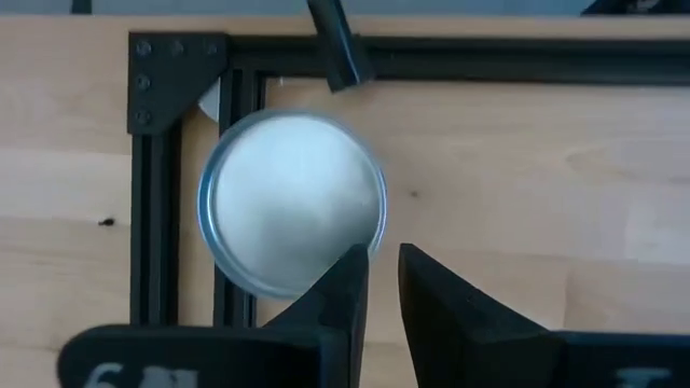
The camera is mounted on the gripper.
If one person said the can at column 291, row 198 is left of the black frame rail at column 180, row 60 and another said the black frame rail at column 180, row 60 is left of the can at column 291, row 198, which claim would be wrong, the second claim or the first claim? Answer: The first claim
Which way should the black frame rail at column 180, row 60 be pushed to move it toward the nearest side edge of the photo, left or right? Answer: Left
